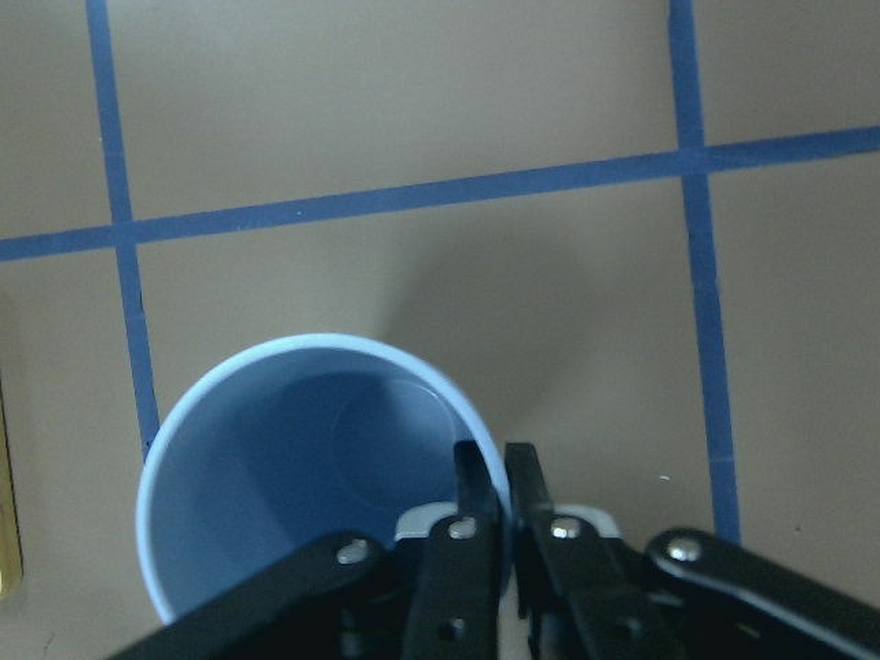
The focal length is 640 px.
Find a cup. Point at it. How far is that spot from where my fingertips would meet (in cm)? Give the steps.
Where the fingertips would meet: at (497, 484), depth: about 15.9 cm
Cup: at (310, 436), depth: about 22.3 cm
Forward = object depth - fingertip depth = 22.3 - 15.9 = 6.4 cm
Right of the fingertips: about -6.0 cm
Down from the fingertips: about -0.1 cm
Distance = sqrt(forward^2 + right^2 + down^2) = sqrt(6.4^2 + (-6.0)^2 + (-0.1)^2) = 8.8 cm
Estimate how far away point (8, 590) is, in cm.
29.8
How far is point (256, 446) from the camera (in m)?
0.19
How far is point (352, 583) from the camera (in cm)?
10.4
